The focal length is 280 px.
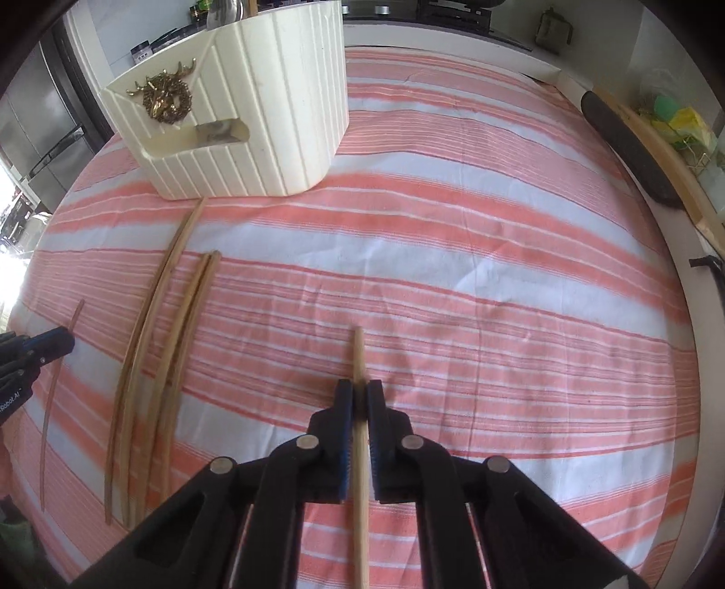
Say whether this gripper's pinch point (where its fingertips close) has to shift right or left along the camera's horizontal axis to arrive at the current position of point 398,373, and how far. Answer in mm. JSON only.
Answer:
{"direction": "right", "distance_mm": 18}

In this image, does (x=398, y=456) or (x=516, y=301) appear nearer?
(x=398, y=456)

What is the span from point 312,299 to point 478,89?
0.359m

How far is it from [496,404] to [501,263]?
0.082 meters

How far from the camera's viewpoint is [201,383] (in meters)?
0.128

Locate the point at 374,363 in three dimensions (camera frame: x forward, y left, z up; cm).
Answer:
(13.1, -0.8, -2.4)

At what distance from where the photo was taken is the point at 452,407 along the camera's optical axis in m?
0.121

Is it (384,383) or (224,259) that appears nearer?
(384,383)

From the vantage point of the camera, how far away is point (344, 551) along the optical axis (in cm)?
9.6

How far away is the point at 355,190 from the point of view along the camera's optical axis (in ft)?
0.561

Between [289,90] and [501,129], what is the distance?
0.692 ft

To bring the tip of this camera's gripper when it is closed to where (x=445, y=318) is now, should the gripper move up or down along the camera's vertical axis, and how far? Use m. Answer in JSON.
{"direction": "up", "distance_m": 0.034}

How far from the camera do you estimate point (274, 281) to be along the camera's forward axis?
14.9cm

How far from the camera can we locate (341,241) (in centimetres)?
15.7

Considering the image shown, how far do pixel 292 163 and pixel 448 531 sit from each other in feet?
0.605

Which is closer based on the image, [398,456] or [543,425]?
[398,456]

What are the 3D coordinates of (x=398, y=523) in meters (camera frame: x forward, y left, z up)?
(0.101, -0.019, -0.097)

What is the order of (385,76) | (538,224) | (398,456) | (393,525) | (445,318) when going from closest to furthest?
(398,456)
(393,525)
(445,318)
(538,224)
(385,76)

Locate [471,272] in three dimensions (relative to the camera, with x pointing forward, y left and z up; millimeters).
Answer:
(147, -64, 23)

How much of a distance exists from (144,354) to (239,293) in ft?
0.247

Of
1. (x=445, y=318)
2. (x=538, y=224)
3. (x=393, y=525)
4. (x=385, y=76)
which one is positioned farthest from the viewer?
(x=385, y=76)

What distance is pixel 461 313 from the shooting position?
13.8 centimetres

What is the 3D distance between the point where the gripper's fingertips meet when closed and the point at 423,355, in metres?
0.035

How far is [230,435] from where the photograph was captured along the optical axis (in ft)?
0.388

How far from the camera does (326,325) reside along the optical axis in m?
0.139

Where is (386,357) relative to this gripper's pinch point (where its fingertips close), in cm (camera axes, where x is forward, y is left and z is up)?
(0.3, -1.3, 1.5)

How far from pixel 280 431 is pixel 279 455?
53 millimetres
